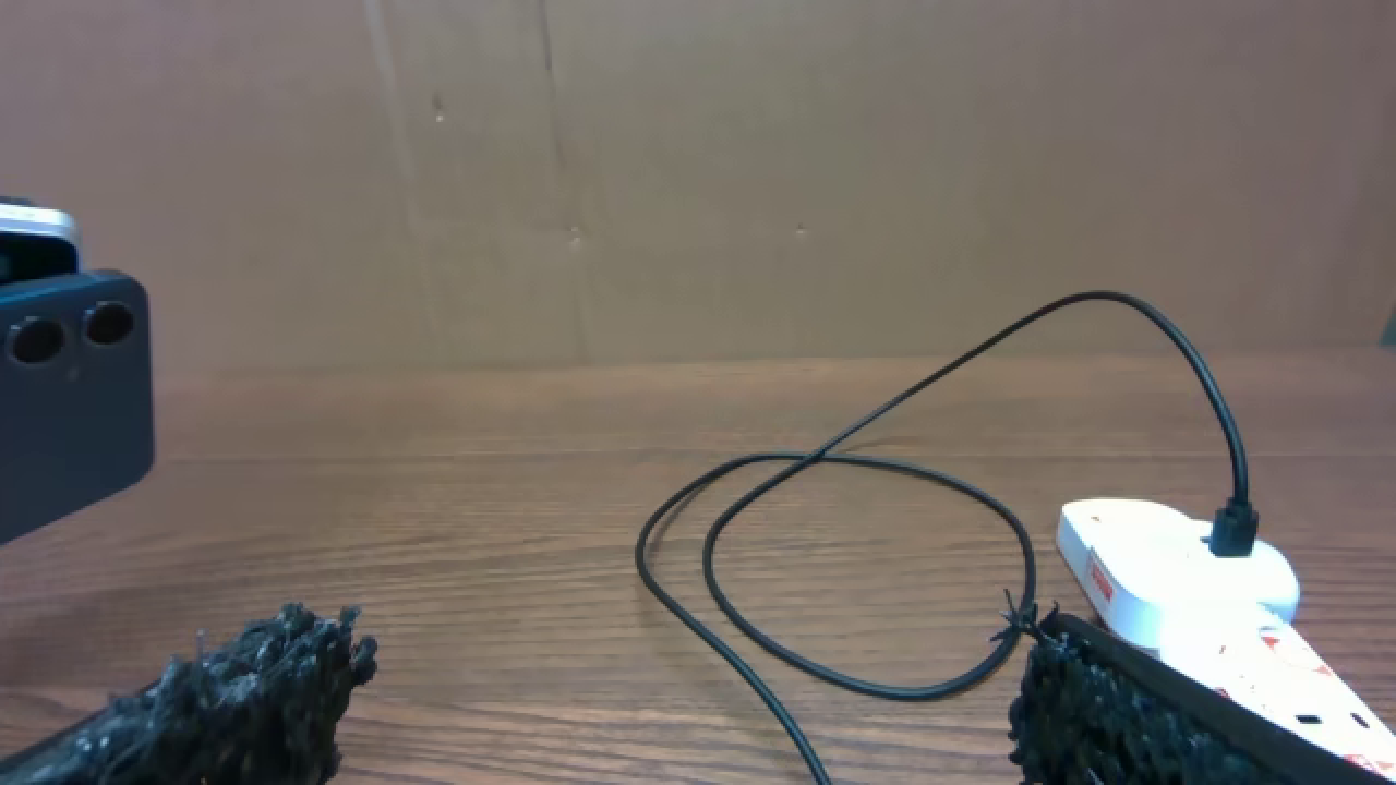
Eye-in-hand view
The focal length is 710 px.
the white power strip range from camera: 30 cm.
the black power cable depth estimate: 31 cm.
